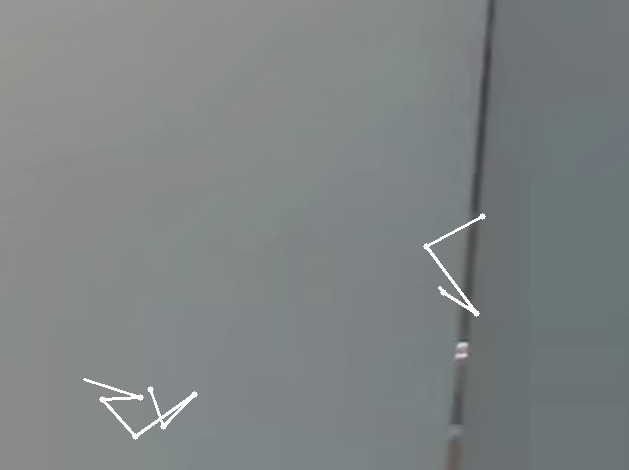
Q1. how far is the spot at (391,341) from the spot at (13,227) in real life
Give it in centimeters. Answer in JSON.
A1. {"answer_cm": 25.3}

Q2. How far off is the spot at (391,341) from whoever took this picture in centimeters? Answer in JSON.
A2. {"answer_cm": 95.8}

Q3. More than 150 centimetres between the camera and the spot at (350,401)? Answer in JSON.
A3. {"answer": false}

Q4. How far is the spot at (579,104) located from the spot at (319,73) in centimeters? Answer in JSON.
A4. {"answer_cm": 16.9}

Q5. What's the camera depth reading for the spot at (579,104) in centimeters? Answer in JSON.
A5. {"answer_cm": 92.9}

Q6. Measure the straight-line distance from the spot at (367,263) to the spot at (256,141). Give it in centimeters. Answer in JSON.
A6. {"answer_cm": 10.7}

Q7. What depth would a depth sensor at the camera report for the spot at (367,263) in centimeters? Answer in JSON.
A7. {"answer_cm": 95.8}

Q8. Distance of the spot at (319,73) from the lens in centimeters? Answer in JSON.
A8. {"answer_cm": 96.2}

